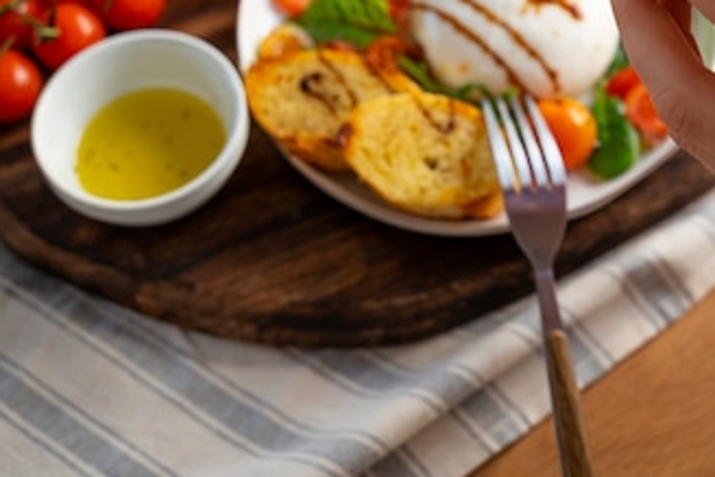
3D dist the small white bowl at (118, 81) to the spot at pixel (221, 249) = 0.085m
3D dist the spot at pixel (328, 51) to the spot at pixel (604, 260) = 0.143m
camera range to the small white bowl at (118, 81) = 0.839m
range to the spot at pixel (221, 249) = 0.810m
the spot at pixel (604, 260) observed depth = 0.807m
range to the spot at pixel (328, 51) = 0.846m
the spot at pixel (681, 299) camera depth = 0.795m
